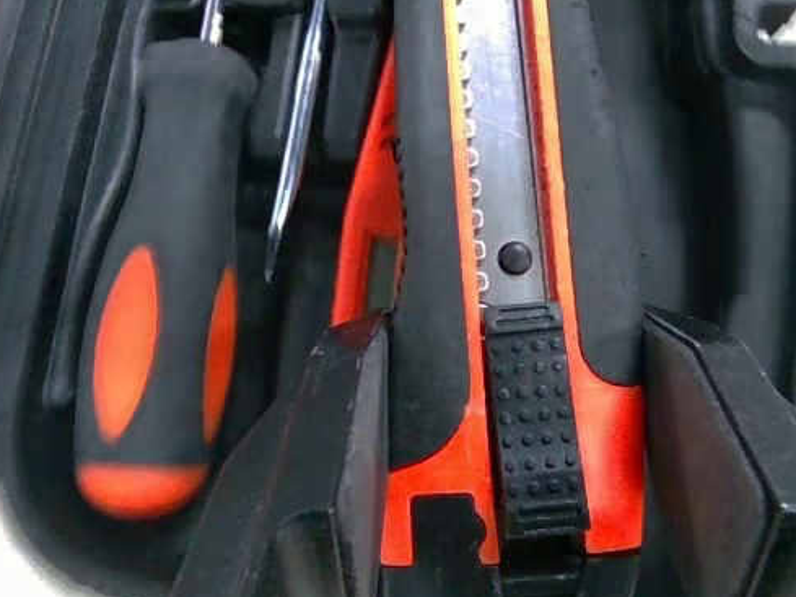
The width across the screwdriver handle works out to 2 cm.
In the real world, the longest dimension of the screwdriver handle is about 9 cm.
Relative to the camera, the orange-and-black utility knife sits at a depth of 10 cm.
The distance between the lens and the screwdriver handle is 11 cm.
